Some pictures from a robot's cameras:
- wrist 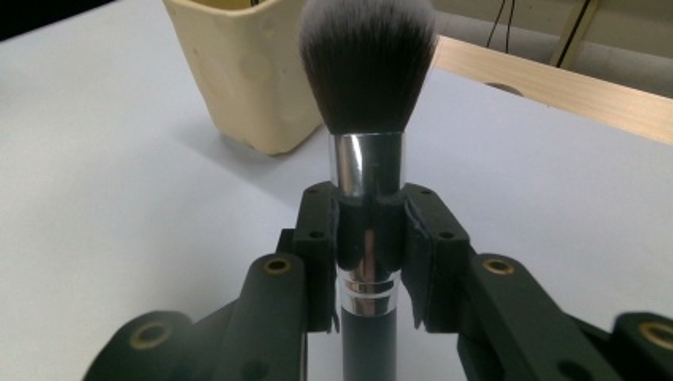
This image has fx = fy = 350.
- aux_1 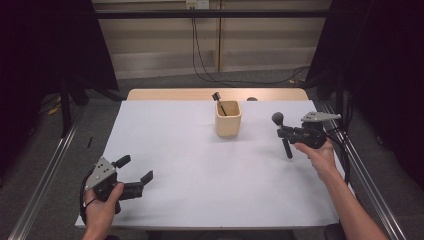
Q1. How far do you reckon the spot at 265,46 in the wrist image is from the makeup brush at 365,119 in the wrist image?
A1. 14.9 centimetres

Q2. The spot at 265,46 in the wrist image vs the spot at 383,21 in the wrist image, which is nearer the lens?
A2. the spot at 383,21 in the wrist image

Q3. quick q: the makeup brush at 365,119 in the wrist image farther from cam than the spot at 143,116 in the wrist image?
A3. no

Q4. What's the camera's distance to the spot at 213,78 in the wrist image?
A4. 22.4 centimetres

